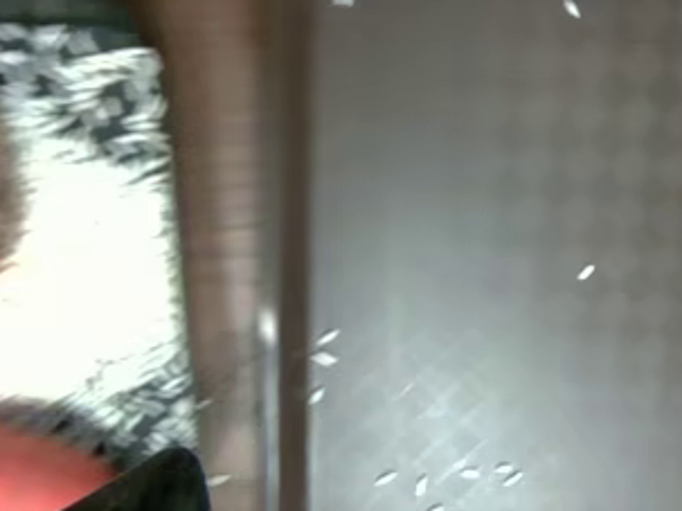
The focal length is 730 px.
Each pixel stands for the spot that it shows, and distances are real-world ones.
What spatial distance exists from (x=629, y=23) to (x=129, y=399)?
0.207 metres

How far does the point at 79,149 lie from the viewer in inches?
9.38

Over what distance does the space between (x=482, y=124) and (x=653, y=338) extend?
105mm

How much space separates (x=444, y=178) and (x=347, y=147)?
33 mm

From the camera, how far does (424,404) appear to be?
0.872 ft

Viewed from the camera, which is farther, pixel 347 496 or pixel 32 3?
pixel 347 496

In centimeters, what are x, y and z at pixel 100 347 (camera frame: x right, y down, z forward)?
(-7.5, 2.9, 25.5)

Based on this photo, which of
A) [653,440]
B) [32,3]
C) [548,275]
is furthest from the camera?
[653,440]

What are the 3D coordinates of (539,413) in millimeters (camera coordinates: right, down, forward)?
(74, 59, 268)

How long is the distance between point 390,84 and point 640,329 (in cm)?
12.8

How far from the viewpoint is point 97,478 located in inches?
9.95

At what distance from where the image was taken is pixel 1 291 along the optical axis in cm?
24.8

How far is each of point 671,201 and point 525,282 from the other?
6.0cm

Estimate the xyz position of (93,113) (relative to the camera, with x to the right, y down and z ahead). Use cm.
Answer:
(-7.2, -4.3, 23.6)

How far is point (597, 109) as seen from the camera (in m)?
0.235

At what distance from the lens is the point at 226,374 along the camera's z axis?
0.261 metres

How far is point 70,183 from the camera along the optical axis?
24.1 cm

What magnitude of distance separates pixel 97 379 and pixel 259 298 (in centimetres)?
5.7

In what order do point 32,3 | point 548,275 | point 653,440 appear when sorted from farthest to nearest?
point 653,440
point 548,275
point 32,3

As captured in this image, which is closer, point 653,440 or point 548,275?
point 548,275

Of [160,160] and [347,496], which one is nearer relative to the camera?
[160,160]

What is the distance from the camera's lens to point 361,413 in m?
0.266

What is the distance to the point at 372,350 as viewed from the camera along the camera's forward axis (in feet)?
0.851
